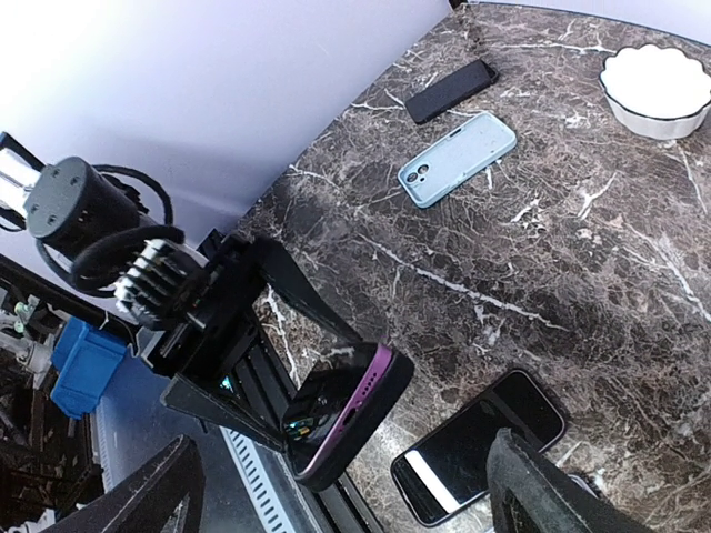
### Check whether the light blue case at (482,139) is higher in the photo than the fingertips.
Yes.

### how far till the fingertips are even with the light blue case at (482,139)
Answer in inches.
Along the gripper's pointing direction, the light blue case at (482,139) lies ahead of the fingertips by 15.8 inches.

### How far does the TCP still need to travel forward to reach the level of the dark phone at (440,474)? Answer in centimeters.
Along the tool axis, the dark phone at (440,474) sits beyond the tool tip by 11.7 centimeters.

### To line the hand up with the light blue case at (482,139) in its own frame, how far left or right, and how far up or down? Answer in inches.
Aligning the claw with the light blue case at (482,139) in the gripper's own frame takes 6.7 inches right and 1.7 inches up.

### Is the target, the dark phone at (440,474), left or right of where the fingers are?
To grasp the dark phone at (440,474), the jaws have to slide right.

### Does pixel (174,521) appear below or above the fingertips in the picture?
Pixel (174,521) appears below the fingertips in the picture.

